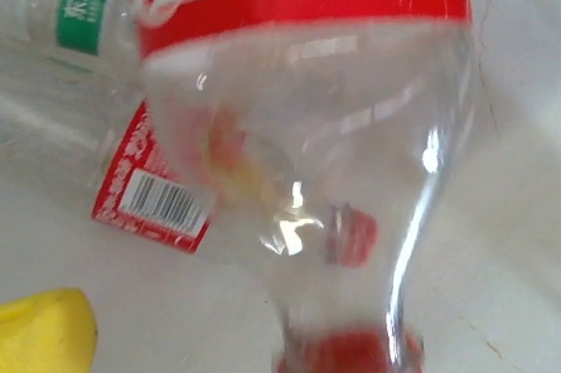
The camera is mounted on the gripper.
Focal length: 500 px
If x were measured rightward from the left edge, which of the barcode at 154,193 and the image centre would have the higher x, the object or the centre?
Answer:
the centre
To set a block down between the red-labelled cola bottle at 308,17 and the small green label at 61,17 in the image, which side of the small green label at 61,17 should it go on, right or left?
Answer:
right
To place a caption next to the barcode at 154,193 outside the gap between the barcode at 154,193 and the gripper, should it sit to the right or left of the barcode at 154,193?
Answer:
left
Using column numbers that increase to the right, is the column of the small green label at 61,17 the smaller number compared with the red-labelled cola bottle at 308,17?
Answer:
yes
